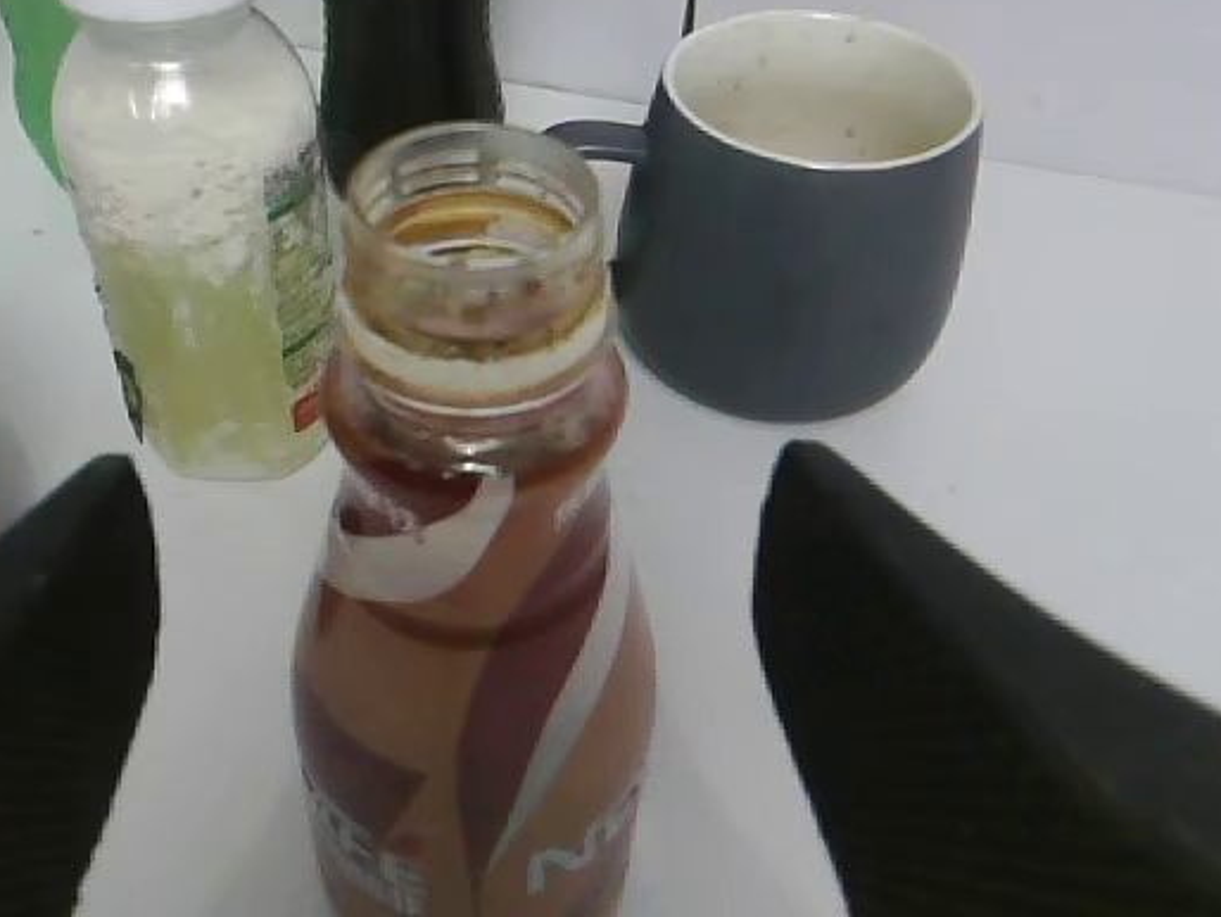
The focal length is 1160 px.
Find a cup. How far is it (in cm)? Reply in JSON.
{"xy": [794, 226], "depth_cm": 26.2}
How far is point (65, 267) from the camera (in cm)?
35.9
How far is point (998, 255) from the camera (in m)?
0.360
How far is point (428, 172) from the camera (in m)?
0.128
